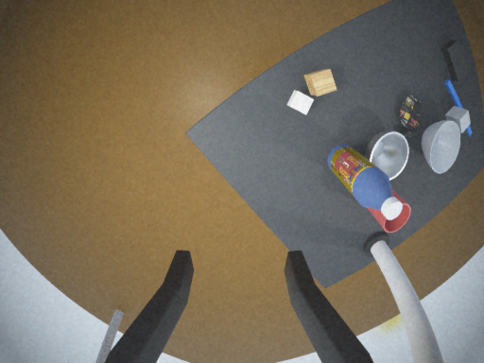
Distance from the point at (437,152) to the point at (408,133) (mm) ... 150 millimeters
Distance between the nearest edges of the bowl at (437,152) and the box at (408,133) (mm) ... 22 millimeters
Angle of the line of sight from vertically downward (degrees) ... 27°
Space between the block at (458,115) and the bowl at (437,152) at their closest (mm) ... 19 millimeters
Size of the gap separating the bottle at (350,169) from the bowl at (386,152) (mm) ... 7 millimeters
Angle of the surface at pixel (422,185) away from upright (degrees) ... 90°
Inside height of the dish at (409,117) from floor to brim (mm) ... 9 millimeters
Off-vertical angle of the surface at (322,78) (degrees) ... 90°
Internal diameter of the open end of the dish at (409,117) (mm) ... 73 millimeters
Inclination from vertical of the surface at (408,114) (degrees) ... 90°
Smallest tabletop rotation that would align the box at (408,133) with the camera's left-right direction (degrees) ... 13°
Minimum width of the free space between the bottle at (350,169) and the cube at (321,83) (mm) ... 116 millimeters
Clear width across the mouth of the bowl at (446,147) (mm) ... 128 millimeters
